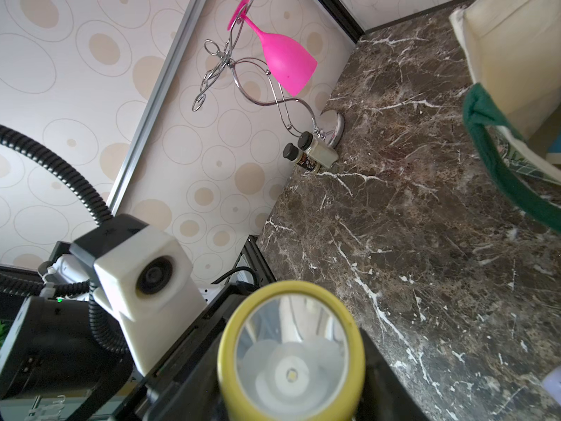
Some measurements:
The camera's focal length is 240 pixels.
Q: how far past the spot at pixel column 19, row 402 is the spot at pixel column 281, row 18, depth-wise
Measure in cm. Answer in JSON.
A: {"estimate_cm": 50.9}
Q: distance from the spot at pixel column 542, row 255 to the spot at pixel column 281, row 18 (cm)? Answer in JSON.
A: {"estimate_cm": 75.7}
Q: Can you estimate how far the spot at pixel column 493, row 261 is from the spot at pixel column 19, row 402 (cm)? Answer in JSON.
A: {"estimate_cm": 45.7}
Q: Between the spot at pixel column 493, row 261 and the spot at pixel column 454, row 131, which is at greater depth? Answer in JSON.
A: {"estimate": "spot at pixel column 454, row 131"}
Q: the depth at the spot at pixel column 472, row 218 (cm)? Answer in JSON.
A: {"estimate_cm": 31.7}
